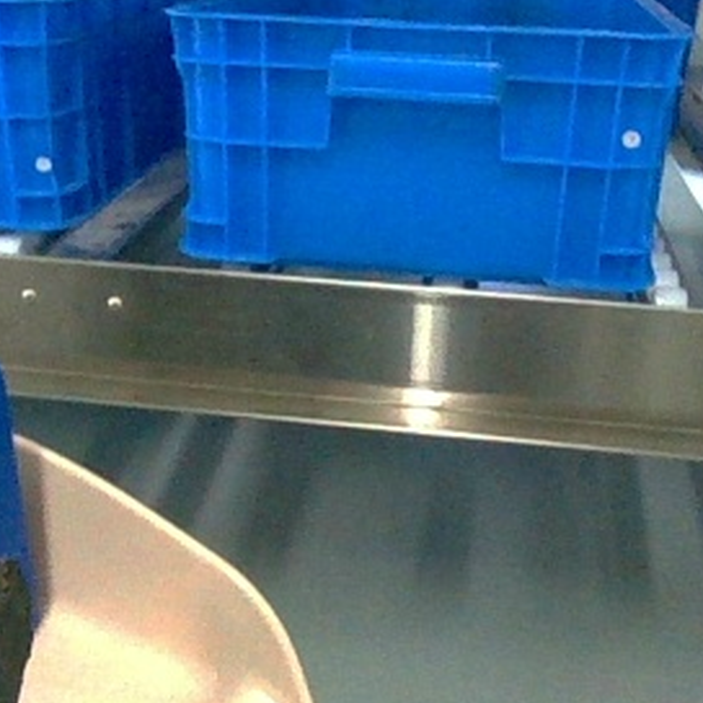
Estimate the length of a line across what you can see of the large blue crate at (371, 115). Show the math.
Actual span ≈ 29.5 cm
Edges: (188, 101), (667, 138)
Span in the image = √((667 − 188)² + (138 − 101)²) = 480 px
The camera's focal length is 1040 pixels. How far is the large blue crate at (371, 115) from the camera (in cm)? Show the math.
Depth = focal length × actual span ÷ span in the image = 1040 × 29.5 ÷ 480 = 63.9 cm
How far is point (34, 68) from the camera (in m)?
0.676
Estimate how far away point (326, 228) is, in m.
0.675
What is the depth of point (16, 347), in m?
0.660
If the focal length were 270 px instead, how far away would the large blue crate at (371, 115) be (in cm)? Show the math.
Depth = focal length × actual span ÷ span in the image = 270 × 29.5 ÷ 480 = 16.6 cm
